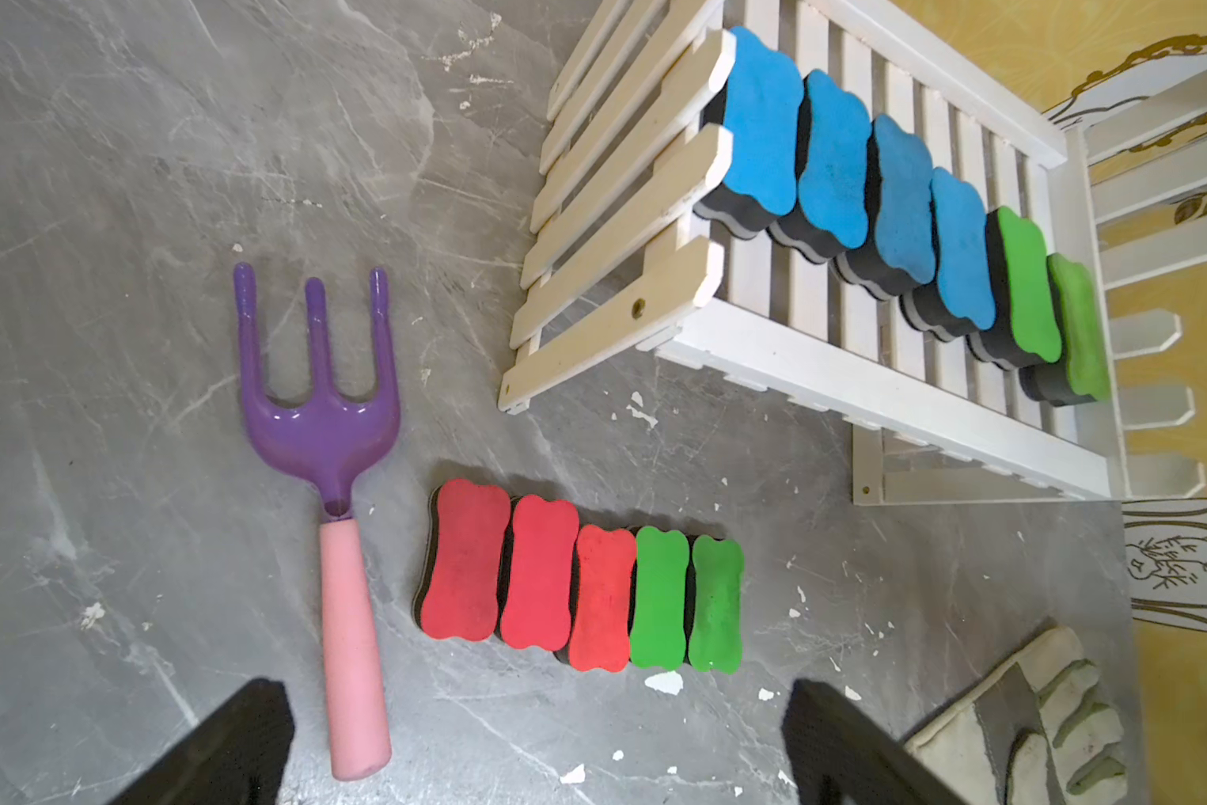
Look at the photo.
**Question:** how far between the red eraser at (538, 620) and the purple garden fork at (328, 439)
**Answer:** 135 millimeters

**Question:** the red eraser at (538, 620), width
**Answer:** 34 millimeters

